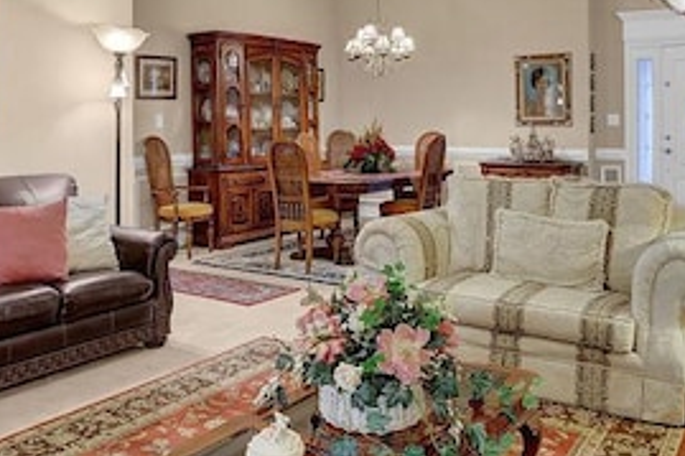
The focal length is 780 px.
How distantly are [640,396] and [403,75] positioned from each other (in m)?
6.23

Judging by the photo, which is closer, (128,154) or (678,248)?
(678,248)

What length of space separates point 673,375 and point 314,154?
200 inches

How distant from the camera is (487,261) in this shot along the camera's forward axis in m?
4.09

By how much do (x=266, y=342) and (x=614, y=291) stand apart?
1880 mm

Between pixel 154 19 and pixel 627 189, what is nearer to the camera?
pixel 627 189

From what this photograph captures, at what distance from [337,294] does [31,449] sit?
1.61 m

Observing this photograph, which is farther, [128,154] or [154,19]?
[154,19]

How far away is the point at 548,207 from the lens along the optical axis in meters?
3.99

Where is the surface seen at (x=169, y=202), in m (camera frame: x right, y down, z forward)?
(-1.49, -0.24, 6.70)

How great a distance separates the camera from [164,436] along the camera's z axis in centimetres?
321

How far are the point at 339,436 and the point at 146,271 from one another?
2.42 metres

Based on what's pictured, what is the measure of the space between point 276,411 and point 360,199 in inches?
189

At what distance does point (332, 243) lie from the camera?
6917 mm

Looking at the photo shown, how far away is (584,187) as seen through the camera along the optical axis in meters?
3.96

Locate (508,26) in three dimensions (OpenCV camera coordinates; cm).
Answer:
(179, -219, 824)

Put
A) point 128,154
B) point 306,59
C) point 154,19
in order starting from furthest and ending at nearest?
point 306,59 → point 154,19 → point 128,154

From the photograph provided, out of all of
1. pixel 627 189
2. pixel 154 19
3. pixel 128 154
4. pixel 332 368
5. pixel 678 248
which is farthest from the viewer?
pixel 154 19

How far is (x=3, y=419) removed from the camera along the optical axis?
11.1ft

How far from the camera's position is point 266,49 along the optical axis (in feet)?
25.7

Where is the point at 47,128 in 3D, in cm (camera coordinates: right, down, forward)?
(-187, -64, 489)

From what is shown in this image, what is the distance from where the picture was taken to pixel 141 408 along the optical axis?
3.49 metres

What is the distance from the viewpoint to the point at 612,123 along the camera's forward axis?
807 cm
